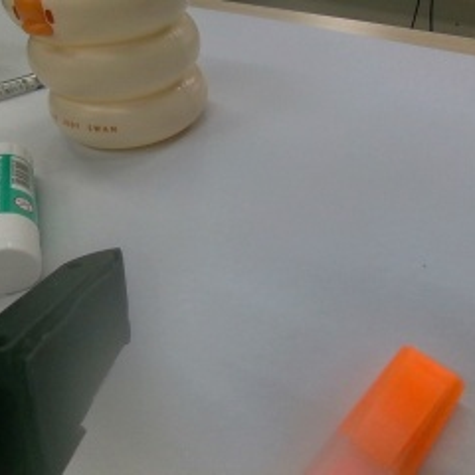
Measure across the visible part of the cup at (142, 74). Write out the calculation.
Actual span: about 9.7 cm
Opposite edges: (34, 74), (202, 74)
Span in the image = 202 - 34 = 168 px
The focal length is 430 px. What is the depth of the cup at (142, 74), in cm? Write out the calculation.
Depth = focal length * actual span / span in the image = 430 * 9.7 / 168 = 24.8 cm
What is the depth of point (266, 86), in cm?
33.1
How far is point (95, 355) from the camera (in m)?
0.076
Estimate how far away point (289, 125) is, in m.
0.285
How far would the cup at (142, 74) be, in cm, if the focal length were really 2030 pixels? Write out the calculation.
Depth = focal length * actual span / span in the image = 2030 * 9.7 / 168 = 117.2 cm
